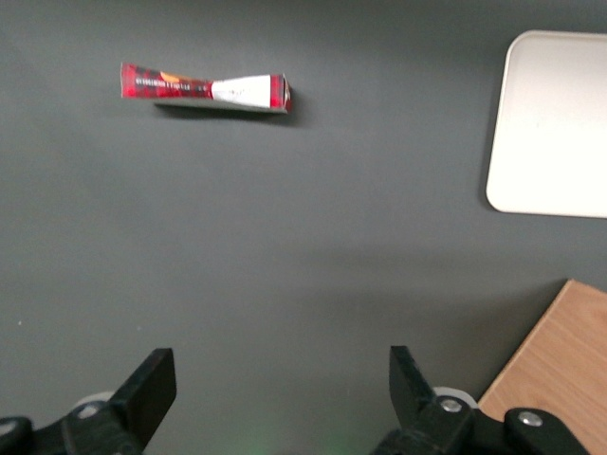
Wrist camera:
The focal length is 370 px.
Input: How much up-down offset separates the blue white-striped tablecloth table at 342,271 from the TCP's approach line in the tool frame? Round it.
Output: The camera can't see the blue white-striped tablecloth table from here.
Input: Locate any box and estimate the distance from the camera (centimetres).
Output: 204,88, 46 cm
